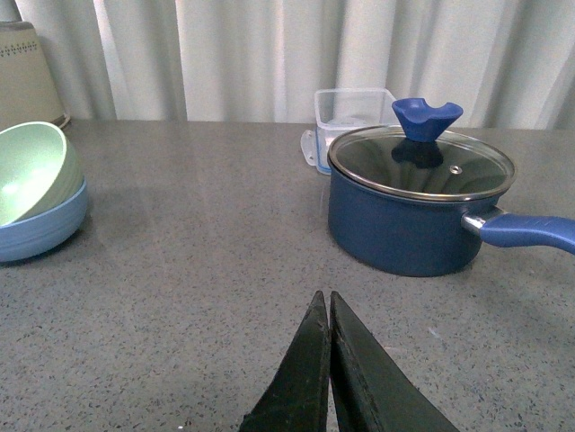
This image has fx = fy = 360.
Between the point at (107,56) and the point at (444,110), the object deeper in the scene is the point at (107,56).
Of the point at (78,54) and the point at (371,281), the camera is farther from the point at (78,54).
Measured from the camera, the point at (536,193) is 473 millimeters away.
The z-distance from the camera to the point at (258,320) is 281 millimeters.
Going straight from the point at (78,54) to the point at (258,320) covers 674 millimeters.
